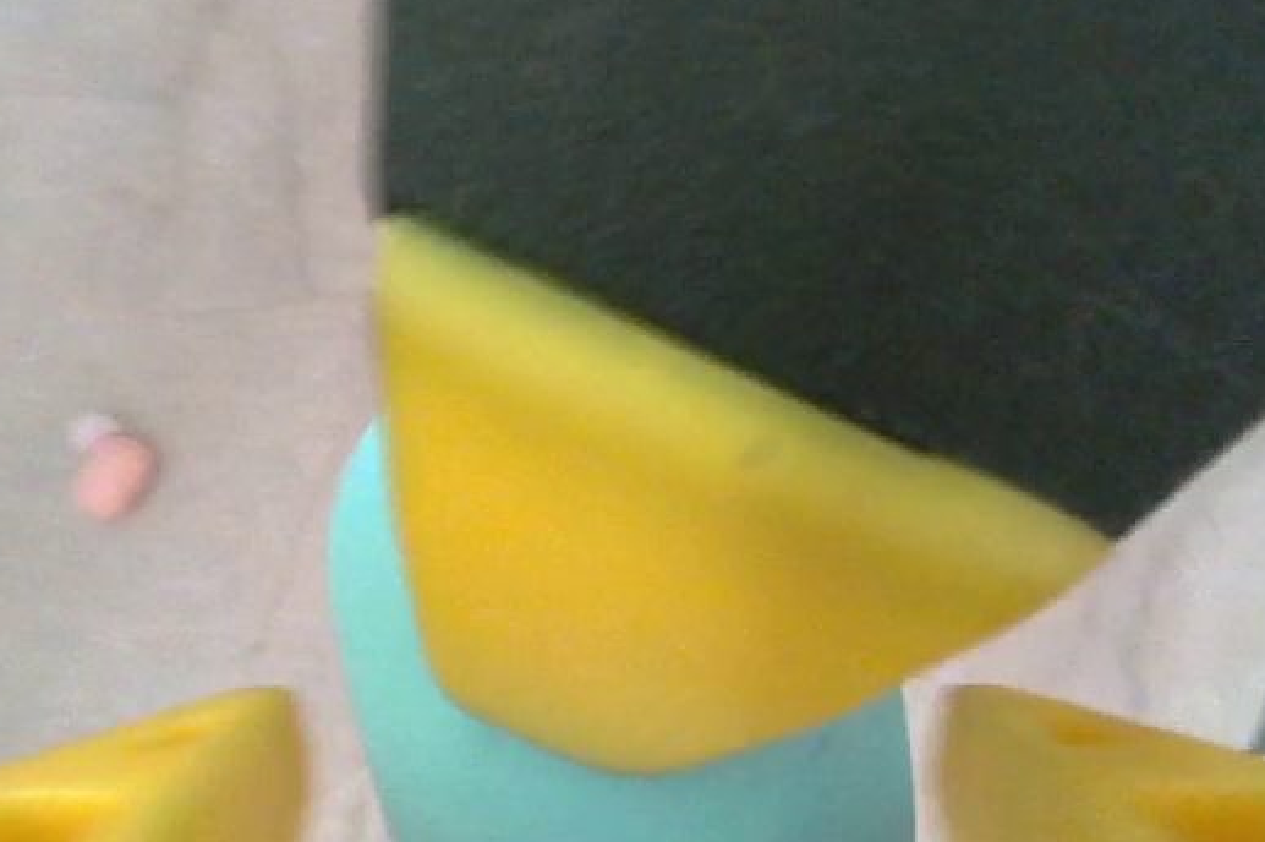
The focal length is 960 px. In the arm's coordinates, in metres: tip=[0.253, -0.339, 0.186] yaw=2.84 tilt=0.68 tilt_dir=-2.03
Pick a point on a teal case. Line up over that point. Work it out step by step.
Teal case: at (627, 840)
Where the gripper would land: (620, 741)
Gap right in the picture ≈ -0.002 m
Gap up in the picture ≈ -0.004 m
Picture right, in the arm's axes = (cos(yaw), sin(yaw)) = (cos(2.84), sin(2.84)) = (-0.955, 0.297)
Picture up, in the arm's axes = (-sin(yaw), cos(yaw)) = (-0.297, -0.955)
Move = gap right × picture right + gap up × picture up = -0.002 × (-0.955, 0.297) + (-0.004) × (-0.297, -0.955) = (0.003, 0.003) m
Goal = tip + move = (0.253, -0.339) + (0.003, 0.003) = (0.256, -0.336) m
Distance to move = √(0.003² + 0.003²) = 0.004 m
Already lined up (within 0.02 m)? 0.004 < 0.02, so yes
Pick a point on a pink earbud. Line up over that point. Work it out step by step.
Pink earbud: at (108, 473)
Where the gripper would land: (620, 741)
Gap right in the picture ≈ -0.108 m
Gap up in the picture ≈ 0.043 m
Picture right, in the arm's axes = (cos(yaw), sin(yaw)) = (cos(2.84), sin(2.84)) = (-0.955, 0.297)
Picture up, in the arm's axes = (-sin(yaw), cos(yaw)) = (-0.297, -0.955)
Move = gap right × picture right + gap up × picture up = -0.108 × (-0.955, 0.297) + 0.043 × (-0.297, -0.955) = (0.090, -0.073) m
Goal = tip + move = (0.253, -0.339) + (0.090, -0.073) = (0.343, -0.412) m
Distance to move = √(0.090² + (-0.073)²) = 0.116 m
Already lined up (within 0.02 m)? 0.116 ≥ 0.02, so no
